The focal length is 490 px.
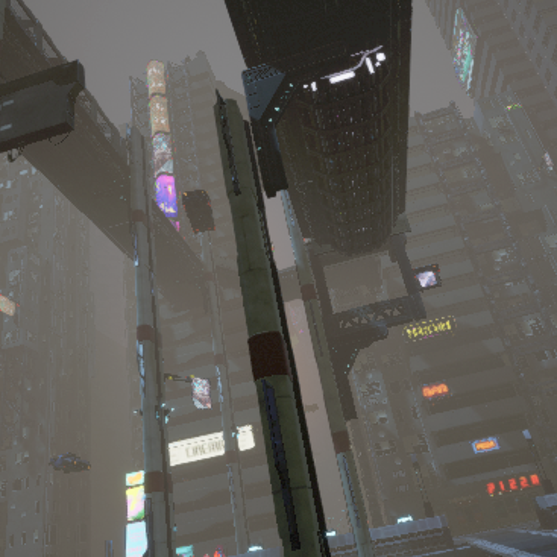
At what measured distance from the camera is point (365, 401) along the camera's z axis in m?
49.0

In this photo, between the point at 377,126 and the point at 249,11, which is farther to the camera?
the point at 377,126

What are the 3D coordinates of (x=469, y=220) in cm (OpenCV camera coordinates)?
(2159, -634, 5493)

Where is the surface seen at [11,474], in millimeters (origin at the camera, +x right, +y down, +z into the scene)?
(-31906, 23539, 57212)

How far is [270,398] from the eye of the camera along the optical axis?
425 inches

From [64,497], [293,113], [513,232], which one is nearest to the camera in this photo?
[293,113]

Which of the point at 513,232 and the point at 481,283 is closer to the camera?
the point at 481,283

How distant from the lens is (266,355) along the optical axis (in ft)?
37.6

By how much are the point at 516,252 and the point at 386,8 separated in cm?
4348

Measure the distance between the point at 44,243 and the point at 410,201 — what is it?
170 ft

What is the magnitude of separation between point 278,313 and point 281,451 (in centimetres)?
379

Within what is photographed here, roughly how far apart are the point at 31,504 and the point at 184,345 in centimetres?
2515

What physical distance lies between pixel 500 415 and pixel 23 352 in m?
55.7

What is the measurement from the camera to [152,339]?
3080 cm

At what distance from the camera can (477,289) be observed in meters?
50.1

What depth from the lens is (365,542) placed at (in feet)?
74.8

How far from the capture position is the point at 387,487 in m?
44.9

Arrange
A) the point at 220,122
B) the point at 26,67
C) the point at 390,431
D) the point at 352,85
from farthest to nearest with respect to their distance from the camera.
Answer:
the point at 390,431, the point at 26,67, the point at 352,85, the point at 220,122

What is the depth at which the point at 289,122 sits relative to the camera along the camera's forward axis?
64.5 ft

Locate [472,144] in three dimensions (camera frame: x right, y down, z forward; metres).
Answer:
(24.36, -16.53, 61.61)

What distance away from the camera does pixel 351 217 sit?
23.7 metres

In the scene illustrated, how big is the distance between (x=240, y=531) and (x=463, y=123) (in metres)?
52.4

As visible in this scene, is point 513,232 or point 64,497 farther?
point 64,497
